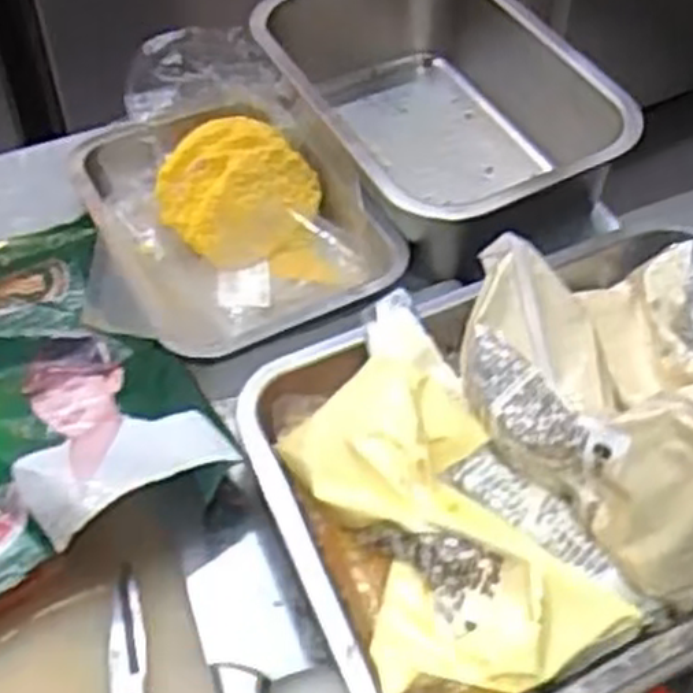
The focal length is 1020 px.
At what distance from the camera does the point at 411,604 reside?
55.5cm

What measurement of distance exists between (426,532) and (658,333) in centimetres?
20.7

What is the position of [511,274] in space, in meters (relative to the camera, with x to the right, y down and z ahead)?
(0.098, -0.042, 0.600)

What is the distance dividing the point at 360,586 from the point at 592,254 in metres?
0.268

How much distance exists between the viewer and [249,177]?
75.7 cm

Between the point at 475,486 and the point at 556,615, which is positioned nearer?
the point at 556,615

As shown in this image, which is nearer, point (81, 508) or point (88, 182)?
point (81, 508)

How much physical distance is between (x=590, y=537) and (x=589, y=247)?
0.213 meters

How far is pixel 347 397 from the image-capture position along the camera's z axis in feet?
1.969

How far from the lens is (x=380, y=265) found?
73.9 centimetres

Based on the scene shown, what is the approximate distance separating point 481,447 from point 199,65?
1.274ft

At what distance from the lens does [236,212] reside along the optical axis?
2.479 ft

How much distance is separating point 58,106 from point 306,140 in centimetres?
62.0

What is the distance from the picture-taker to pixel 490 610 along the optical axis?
0.527 metres

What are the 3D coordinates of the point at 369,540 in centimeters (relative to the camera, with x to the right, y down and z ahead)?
(1.3, 10.4, 57.4)

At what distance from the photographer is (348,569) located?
0.596m

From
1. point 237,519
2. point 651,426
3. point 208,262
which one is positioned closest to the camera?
point 651,426

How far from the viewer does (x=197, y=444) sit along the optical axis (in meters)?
0.600

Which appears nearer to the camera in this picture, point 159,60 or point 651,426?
point 651,426

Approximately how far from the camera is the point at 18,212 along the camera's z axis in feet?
2.588

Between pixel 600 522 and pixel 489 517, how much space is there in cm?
5.8

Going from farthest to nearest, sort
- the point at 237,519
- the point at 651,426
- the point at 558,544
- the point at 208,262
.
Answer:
the point at 208,262
the point at 237,519
the point at 558,544
the point at 651,426

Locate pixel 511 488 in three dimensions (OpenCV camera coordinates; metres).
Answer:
(0.095, 0.080, 0.591)
